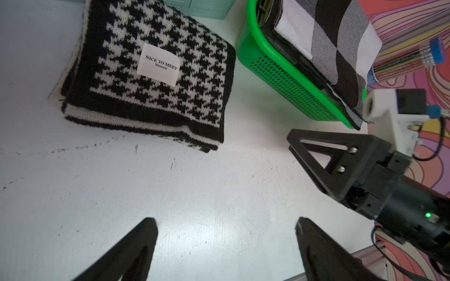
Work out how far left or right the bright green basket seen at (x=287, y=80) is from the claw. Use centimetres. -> right 12.6
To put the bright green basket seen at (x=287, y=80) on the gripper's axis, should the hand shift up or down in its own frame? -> up
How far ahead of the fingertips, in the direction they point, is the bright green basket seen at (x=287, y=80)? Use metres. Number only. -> 0.272
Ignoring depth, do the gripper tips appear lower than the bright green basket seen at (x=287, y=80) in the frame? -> yes
